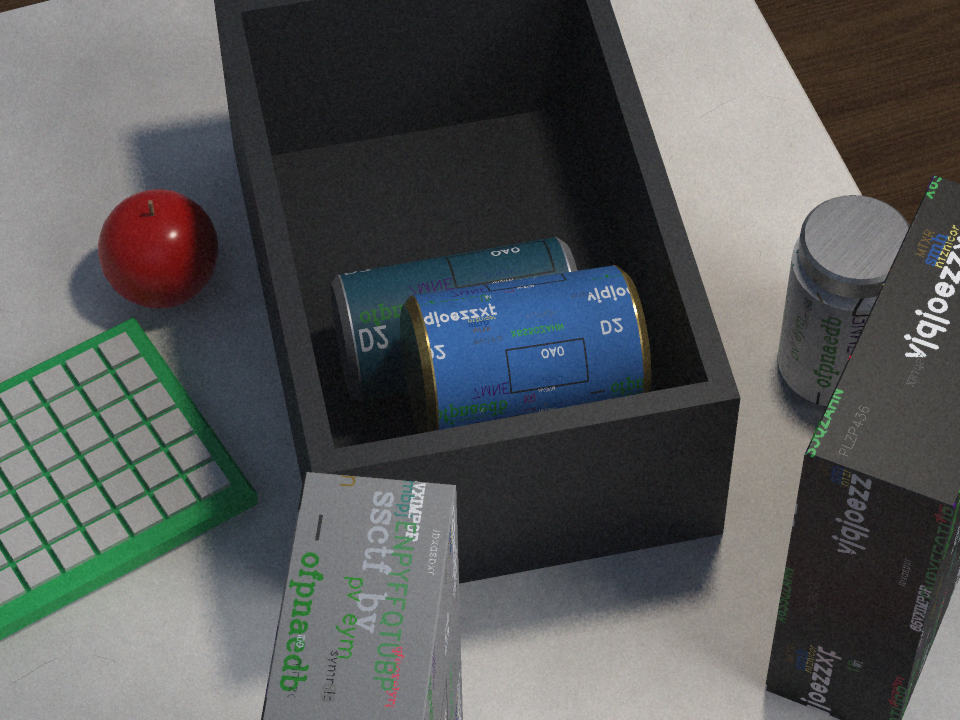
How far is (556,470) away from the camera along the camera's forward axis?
1.221 metres

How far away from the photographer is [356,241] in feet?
4.615

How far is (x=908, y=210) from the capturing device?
8.602ft

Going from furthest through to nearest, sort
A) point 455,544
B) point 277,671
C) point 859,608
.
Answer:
point 859,608
point 455,544
point 277,671

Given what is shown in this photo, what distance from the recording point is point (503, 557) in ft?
4.182

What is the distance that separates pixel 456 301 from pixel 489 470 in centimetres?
8.8

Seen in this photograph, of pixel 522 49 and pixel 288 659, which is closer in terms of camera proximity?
pixel 288 659

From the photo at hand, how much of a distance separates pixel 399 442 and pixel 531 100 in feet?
1.062

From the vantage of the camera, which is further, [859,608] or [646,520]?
[646,520]

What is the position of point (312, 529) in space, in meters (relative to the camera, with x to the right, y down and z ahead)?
(-0.063, 0.064, 0.986)

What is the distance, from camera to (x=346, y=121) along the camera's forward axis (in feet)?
4.699

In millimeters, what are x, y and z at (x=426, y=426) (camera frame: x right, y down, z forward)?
(-25, 32, 1245)

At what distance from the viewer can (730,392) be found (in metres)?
1.205

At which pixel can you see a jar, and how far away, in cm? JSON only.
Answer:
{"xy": [834, 288], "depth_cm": 126.4}

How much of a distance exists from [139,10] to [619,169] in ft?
1.098

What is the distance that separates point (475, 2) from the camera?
1.377 m

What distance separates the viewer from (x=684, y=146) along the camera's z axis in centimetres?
144.7

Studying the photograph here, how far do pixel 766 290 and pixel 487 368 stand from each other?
221 mm
